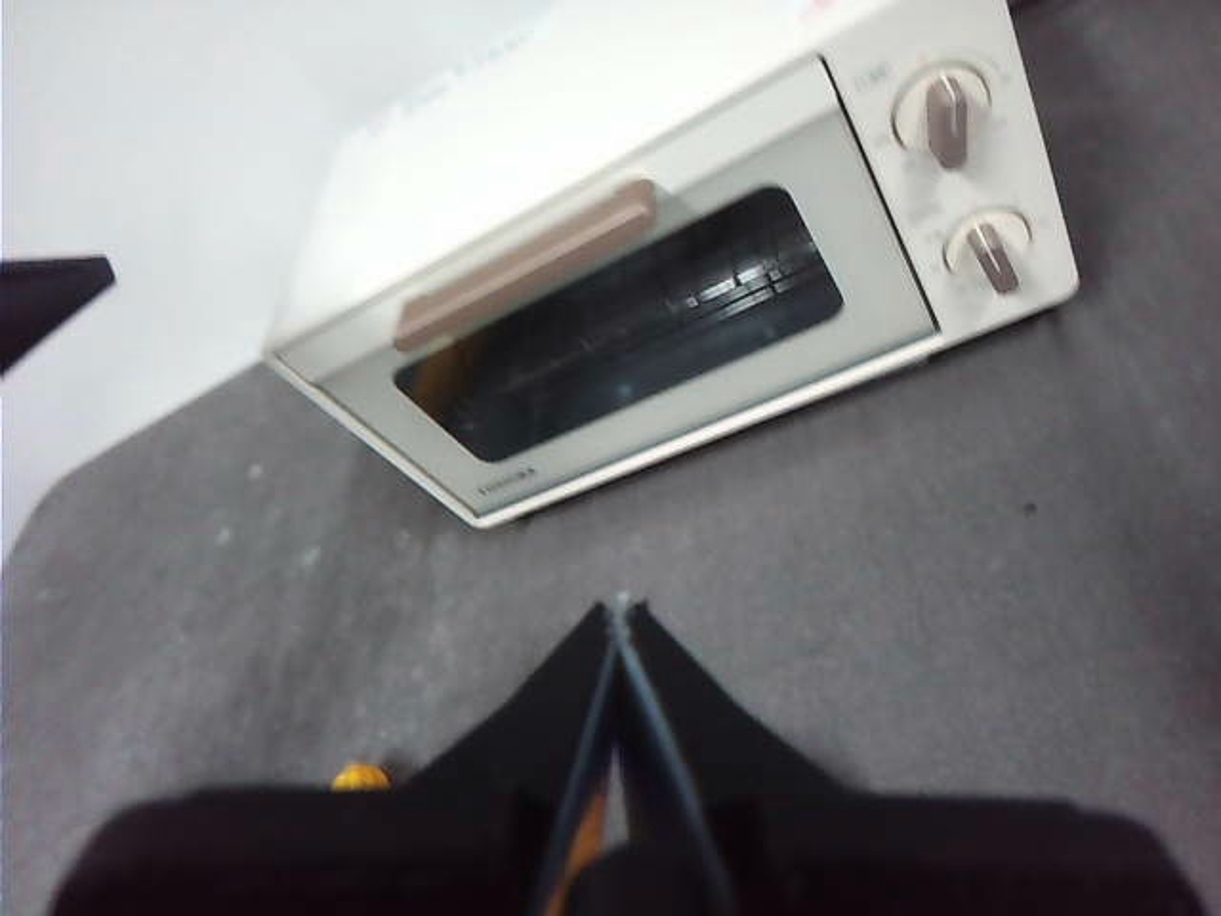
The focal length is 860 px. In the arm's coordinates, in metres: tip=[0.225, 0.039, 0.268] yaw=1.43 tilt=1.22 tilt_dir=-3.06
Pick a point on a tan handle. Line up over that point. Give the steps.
Tan handle: pixel (617, 220)
Going straight down, the gripper lands: below the image
Gap right in the image ≈ -0.035 m
Gap up in the image ≈ 0.233 m
Image right, in the arm's axes = (cos(yaw), sin(yaw)) = (cos(1.43), sin(1.43)) = (0.140, 0.990)
Image up, in the arm's axes = (-sin(yaw), cos(yaw)) = (-0.990, 0.140)
Move = gap right · image right + gap up · image up = -0.035 · (0.140, 0.990) + 0.233 · (-0.990, 0.140) = (-0.236, -0.002) m
New position = tip + move = (0.225, 0.039) + (-0.236, -0.002) = (-0.011, 0.037) m
Length of the move = √((-0.236)² + (-0.002)²) = 0.236 m
Already lined up (within 0.02 m)? 0.236 ≥ 0.02, so no
